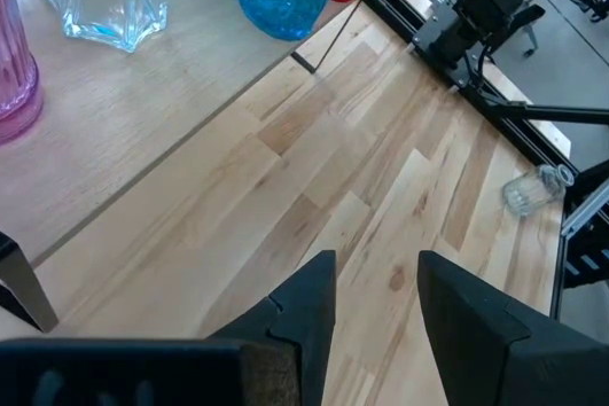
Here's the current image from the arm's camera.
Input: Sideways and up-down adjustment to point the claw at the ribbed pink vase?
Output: left 160 mm and up 43 mm
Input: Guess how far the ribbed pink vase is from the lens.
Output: 163 mm
